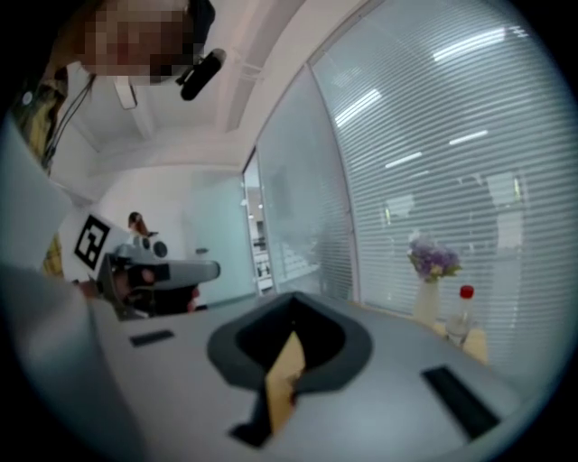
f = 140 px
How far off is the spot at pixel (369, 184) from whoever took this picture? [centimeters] 52.7 cm
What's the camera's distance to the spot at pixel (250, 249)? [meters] 2.328 m
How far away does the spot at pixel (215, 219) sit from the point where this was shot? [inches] 82.2 in
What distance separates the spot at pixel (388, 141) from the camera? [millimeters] 421 mm
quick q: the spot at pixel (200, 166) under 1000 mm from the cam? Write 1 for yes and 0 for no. 0
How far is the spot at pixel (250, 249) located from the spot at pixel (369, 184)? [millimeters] 2170 mm
